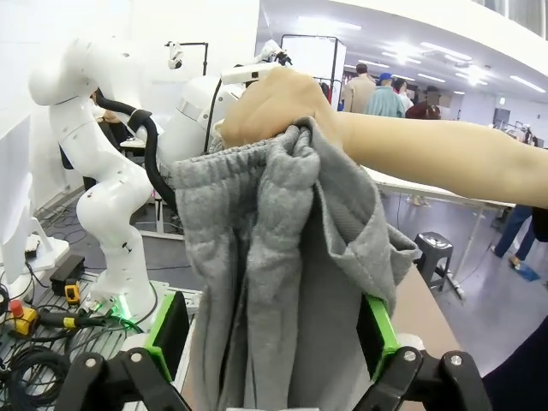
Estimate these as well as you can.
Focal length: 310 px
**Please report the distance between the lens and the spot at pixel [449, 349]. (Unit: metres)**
That's 0.579 metres.

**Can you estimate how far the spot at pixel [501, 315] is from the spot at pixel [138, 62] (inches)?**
Approximately 109.1 inches.

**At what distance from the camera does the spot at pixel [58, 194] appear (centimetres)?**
It's roughly 283.2 centimetres from the lens.

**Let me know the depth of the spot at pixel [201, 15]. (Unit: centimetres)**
Estimated at 333.5 centimetres.

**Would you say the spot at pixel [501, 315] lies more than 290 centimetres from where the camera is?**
no

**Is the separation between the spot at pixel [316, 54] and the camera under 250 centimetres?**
no

